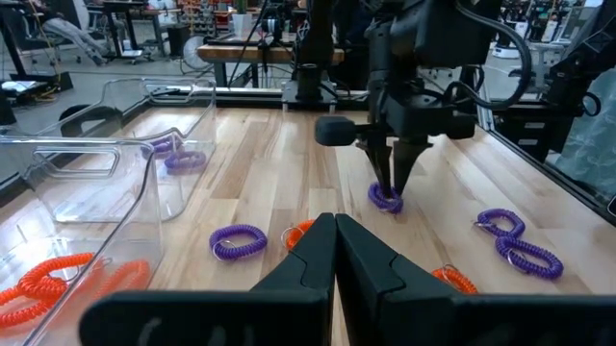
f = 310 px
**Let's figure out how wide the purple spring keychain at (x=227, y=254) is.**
about 53 millimetres

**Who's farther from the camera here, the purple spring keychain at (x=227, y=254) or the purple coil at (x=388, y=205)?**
the purple coil

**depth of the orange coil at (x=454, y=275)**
about 272 millimetres

